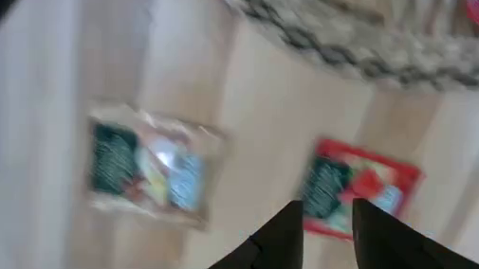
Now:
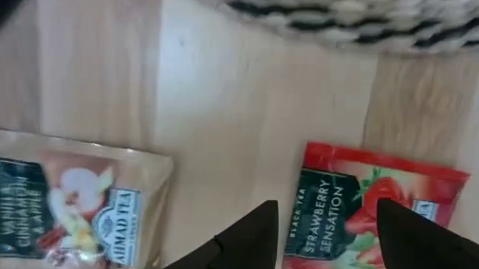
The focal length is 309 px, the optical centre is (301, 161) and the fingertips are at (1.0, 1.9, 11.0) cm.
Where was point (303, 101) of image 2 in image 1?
[321, 109]
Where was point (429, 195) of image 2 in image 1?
[396, 184]
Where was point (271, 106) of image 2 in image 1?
[299, 109]
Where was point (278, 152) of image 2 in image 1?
[297, 139]
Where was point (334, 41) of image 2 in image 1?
[347, 72]
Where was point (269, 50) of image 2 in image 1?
[303, 72]
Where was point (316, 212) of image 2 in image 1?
[319, 185]
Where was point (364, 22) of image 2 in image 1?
[369, 63]
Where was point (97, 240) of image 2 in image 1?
[167, 187]
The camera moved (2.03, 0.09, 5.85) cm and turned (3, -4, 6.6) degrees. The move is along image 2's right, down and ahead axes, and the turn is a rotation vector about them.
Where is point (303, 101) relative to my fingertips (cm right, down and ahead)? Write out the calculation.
In image 1: (321, 109)
Lens distortion: small
Without the rotation = (321, 109) rotated by (-3, 4, -6.6) degrees = (337, 122)
Shift in x = 337 - 303 = 34 px
Pixels from centre = 337 - 301 = 36 px
Depth = (focal length × move right - pixels from centre × move ahead) / shift = (309 × 2.03 - 36 × 5.85) / 34 = (627.27 - 210.6) / 34 = 416.67 / 34 = 12.3 cm
Right of the camera = (x - centre x) × depth / focal length = (303 - 301) × 12.3 / 309 = 0.1 cm
Down from the camera = (y - centre y) × depth / focal length = (101 - 161) × 12.3 / 309 = -2.4 cm
From the fingertips = (right, down, depth) - fingertips = (0.1, -2.4, 12.3) - (1.0, 1.9, 11.0) = (-0.9, -4.3, 1.3) cm
Is that point where the fingertips would close? no
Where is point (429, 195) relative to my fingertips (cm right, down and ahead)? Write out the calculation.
In image 1: (396, 184)
Lens distortion: small
Without the rotation = (396, 184) rotated by (-3, 4, -6.6) degrees = (424, 188)
Shift in y = 188 - 195 = -7 px, too small to triangulate
Depth ≈ 13.8 cm
Right of the camera = (x - centre x) × depth / focal length = (429 - 301) × 13.8 / 309 = 5.7 cm
Down from the camera = (y - centre y) × depth / focal length = (195 - 161) × 13.8 / 309 = 1.5 cm
From the fingertips = (right, down, depth) - fingertips = (5.7, 1.5, 13.8) - (1.0, 1.9, 11.0) = (4.7, -0.4, 2.8) cm
Is that point where the fingertips would close? no
